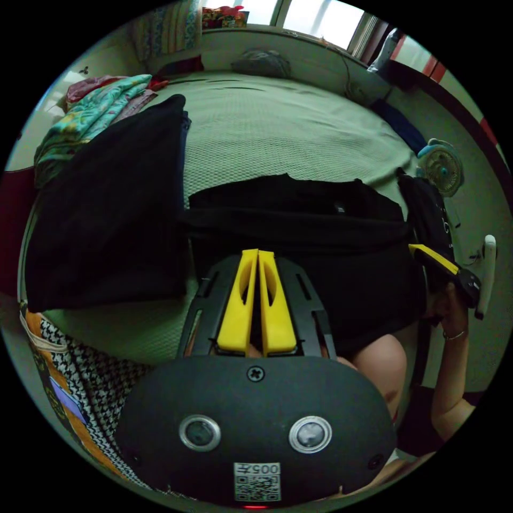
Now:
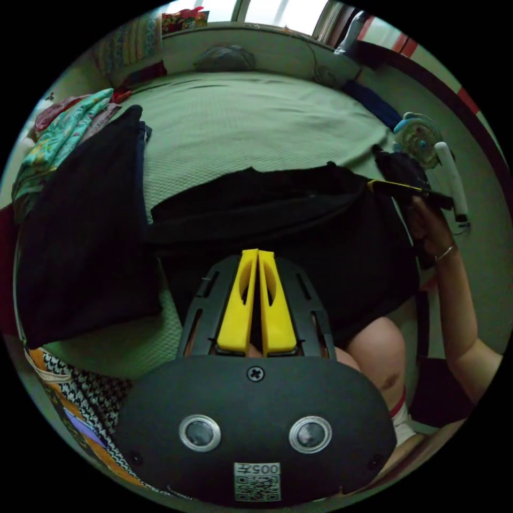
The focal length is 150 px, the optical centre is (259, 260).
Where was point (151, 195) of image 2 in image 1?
[189, 183]
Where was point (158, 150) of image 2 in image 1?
[198, 143]
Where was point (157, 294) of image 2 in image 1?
[183, 278]
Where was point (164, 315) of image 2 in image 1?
[186, 299]
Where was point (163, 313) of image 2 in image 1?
[185, 298]
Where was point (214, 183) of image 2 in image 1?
[251, 182]
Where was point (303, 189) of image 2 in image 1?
[332, 201]
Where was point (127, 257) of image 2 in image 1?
[160, 237]
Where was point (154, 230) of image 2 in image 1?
[190, 214]
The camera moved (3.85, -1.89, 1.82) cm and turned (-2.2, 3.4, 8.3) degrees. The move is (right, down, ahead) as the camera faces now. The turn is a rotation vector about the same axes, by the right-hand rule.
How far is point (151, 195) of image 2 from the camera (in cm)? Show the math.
Match in image 1: (189, 183)
Lens distortion: too large to triangulate
Depth by eye ≈ 28.8 cm
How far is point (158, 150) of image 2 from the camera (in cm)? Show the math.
Match in image 1: (198, 143)
Lens distortion: too large to triangulate
Depth by eye ≈ 31.7 cm
